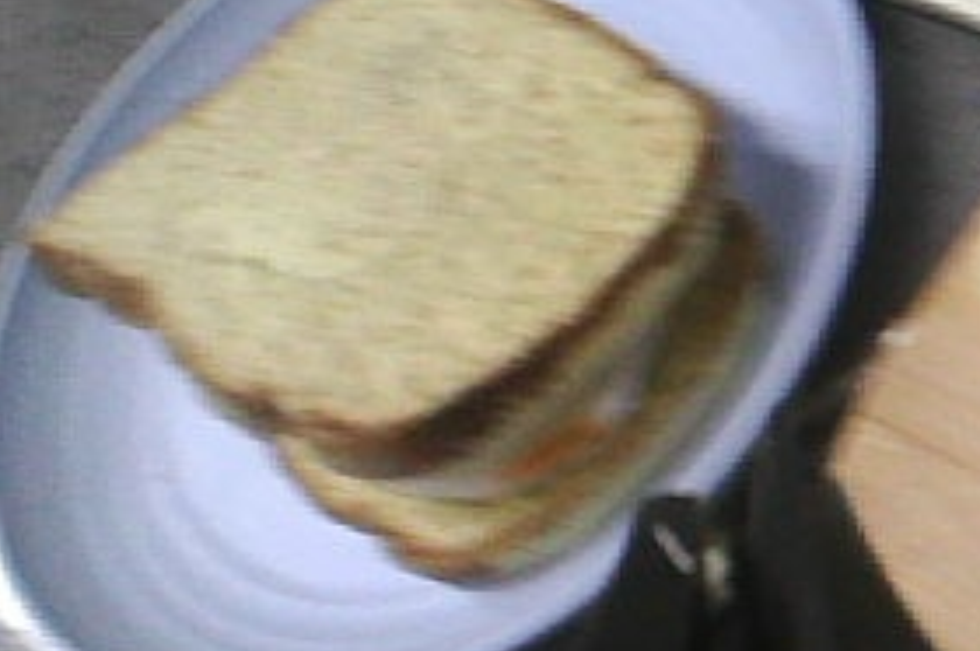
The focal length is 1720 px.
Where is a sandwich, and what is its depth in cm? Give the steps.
Location: (449, 250)
Endpoints: (266, 439), (614, 37)
Apparent size = √((614 − 266)² + (439 − 37)²) = 532 px
Actual size ≈ 10.5 cm
Distance = focal length × actual size / apparent size = 1720 × 10.5 / 532 = 33.9 cm
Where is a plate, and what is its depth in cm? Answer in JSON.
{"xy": [169, 558], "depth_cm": 39.8}
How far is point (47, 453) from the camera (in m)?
0.41
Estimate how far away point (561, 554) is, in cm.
35.3
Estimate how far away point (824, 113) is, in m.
0.38
